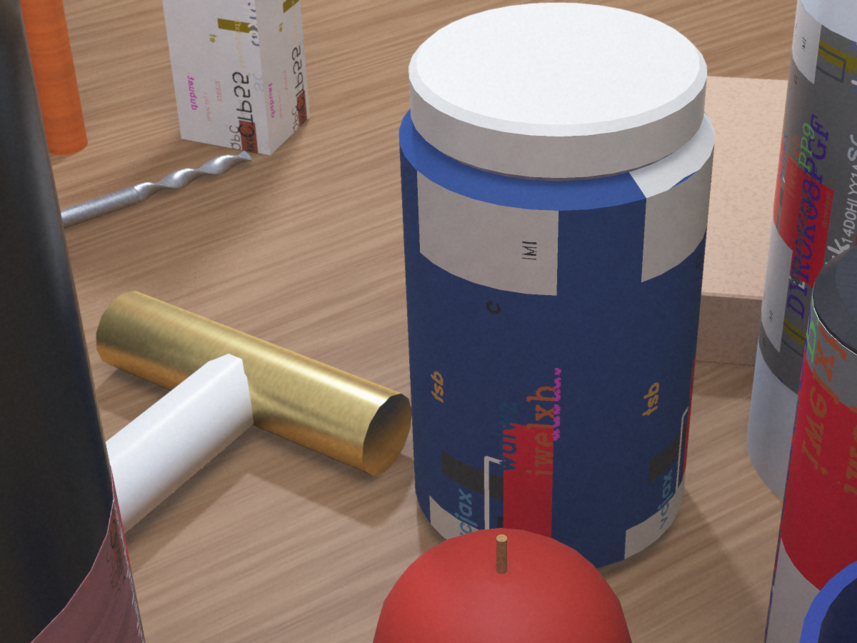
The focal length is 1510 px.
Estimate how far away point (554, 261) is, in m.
0.36
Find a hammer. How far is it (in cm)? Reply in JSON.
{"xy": [231, 401], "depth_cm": 46.9}
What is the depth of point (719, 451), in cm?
47.5
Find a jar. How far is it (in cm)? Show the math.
Position in the image: (555, 271)
Edges: (405, 269), (701, 295)
Size in pixels = sqrt((701 - 405)^2 + (295 - 269)^2) = 297 px
Real size: about 7.8 cm
Depth = focal length * real size / size in pixels = 1510 * 7.8 / 297 = 39.7 cm
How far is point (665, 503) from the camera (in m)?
0.43
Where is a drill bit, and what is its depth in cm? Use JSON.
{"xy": [146, 190], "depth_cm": 61.2}
